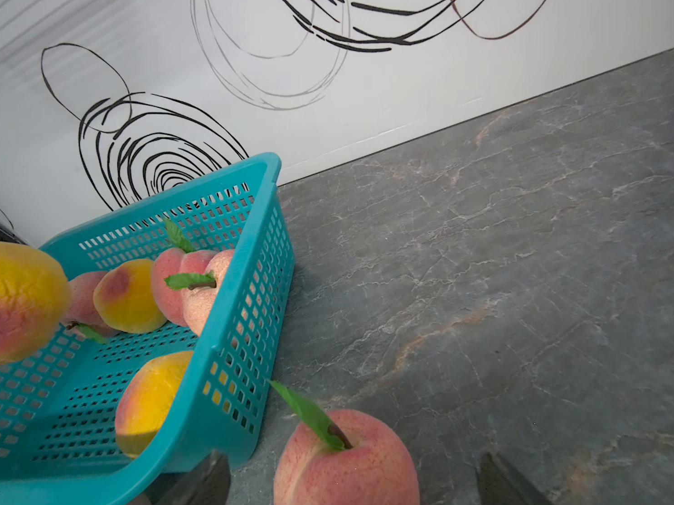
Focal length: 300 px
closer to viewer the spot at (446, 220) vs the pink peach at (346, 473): The pink peach at (346, 473).
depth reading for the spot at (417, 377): 0.211 m.
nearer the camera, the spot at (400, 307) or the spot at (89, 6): The spot at (400, 307).
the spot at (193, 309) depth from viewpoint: 0.254 m.
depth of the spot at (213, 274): 0.272 m.
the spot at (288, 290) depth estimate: 0.310 m.
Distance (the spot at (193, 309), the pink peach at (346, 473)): 0.178 m.
